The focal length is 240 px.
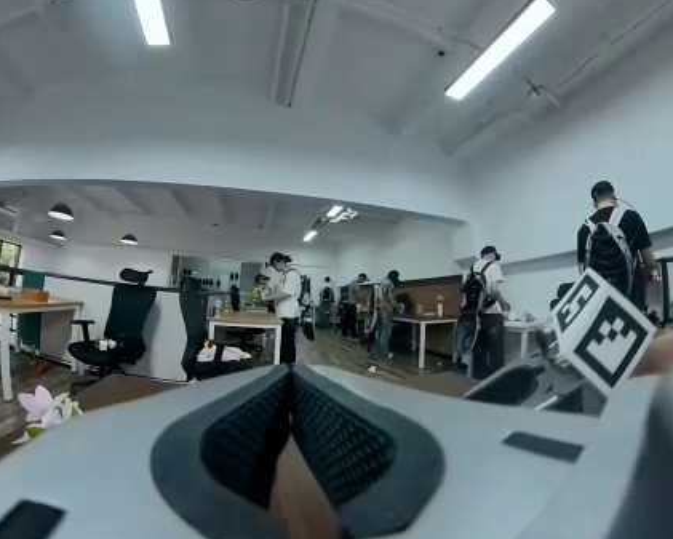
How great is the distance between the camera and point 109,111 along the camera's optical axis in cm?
177.2

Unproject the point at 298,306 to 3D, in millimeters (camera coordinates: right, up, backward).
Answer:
(-459, -455, -2909)

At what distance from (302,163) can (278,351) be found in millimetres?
2127

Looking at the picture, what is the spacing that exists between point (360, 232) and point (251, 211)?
269.2cm

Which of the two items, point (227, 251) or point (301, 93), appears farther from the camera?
point (227, 251)

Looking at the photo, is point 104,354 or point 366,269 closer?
point 104,354

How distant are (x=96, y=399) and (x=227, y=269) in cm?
517.9

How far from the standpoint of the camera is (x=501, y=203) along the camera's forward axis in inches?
120.24

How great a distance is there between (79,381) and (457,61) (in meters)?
4.947

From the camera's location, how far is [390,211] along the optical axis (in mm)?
3106

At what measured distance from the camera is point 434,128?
120.70 inches

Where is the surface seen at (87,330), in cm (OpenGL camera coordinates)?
(-209.5, -59.9, -138.7)

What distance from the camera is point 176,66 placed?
1.853 m

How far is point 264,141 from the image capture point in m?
2.471

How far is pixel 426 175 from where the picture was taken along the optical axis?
323.4cm

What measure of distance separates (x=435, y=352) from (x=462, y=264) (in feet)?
5.724

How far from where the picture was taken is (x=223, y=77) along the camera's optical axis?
7.135 ft

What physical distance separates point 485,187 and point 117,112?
5.115m

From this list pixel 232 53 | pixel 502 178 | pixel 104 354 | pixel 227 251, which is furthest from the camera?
pixel 227 251

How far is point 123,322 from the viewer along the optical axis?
1631 millimetres

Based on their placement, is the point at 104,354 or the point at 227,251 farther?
the point at 227,251

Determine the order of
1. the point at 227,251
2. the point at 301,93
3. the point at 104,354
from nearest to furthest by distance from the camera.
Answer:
the point at 104,354 < the point at 301,93 < the point at 227,251

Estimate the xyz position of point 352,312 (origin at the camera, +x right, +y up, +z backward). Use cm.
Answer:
(38.9, -102.7, -578.4)
